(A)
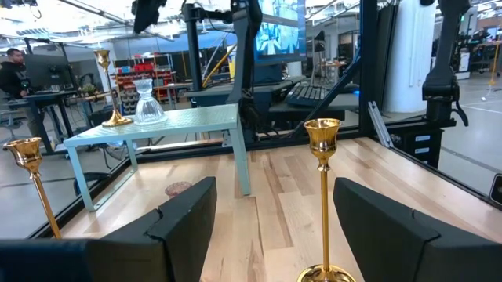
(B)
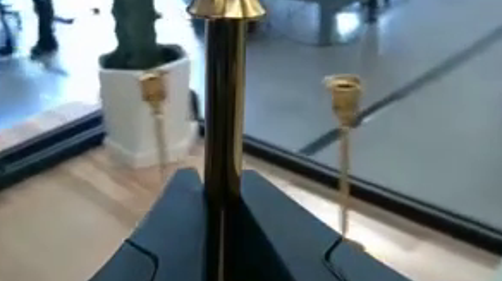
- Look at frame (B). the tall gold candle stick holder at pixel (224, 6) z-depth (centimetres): 9
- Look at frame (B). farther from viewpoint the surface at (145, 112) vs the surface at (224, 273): surface at (145, 112)
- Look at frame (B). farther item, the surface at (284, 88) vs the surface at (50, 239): surface at (284, 88)
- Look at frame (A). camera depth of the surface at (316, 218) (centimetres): 45
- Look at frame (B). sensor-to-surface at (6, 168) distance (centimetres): 74
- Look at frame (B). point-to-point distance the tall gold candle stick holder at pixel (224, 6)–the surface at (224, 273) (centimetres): 5
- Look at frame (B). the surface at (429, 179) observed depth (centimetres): 230
